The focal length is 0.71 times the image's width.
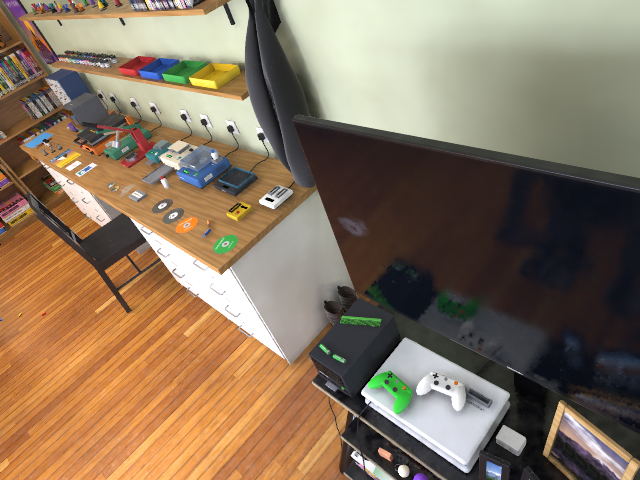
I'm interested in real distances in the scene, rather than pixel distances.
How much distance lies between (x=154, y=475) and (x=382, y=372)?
1.43 meters

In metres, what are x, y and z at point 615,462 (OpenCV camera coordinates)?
(0.698, 0.526, 1.080)

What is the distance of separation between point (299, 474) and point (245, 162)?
1.58m

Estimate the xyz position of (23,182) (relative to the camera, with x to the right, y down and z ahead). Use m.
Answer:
(-3.086, -0.598, 4.754)

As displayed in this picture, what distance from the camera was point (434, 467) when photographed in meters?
1.36

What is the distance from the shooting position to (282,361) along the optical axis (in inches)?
98.94

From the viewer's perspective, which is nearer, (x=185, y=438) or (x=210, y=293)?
(x=185, y=438)

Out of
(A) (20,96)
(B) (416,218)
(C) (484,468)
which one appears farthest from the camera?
(A) (20,96)

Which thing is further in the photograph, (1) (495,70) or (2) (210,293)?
(2) (210,293)

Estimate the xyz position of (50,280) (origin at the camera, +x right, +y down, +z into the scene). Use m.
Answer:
(-2.237, 0.336, 3.791)

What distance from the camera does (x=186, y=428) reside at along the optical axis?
2.38m

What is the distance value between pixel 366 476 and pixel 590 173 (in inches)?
61.49

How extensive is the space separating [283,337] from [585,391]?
4.977ft

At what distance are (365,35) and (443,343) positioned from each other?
1.10 m

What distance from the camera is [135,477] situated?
7.431 feet

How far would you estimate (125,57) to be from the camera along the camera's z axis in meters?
2.97

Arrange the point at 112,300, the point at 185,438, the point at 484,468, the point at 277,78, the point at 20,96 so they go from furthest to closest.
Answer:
the point at 20,96 > the point at 112,300 > the point at 185,438 > the point at 277,78 > the point at 484,468

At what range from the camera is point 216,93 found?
2.03m

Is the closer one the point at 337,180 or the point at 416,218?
the point at 416,218

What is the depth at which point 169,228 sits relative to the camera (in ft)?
7.37

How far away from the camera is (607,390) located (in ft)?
3.44

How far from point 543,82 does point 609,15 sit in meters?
0.22

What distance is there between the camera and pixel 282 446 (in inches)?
84.99
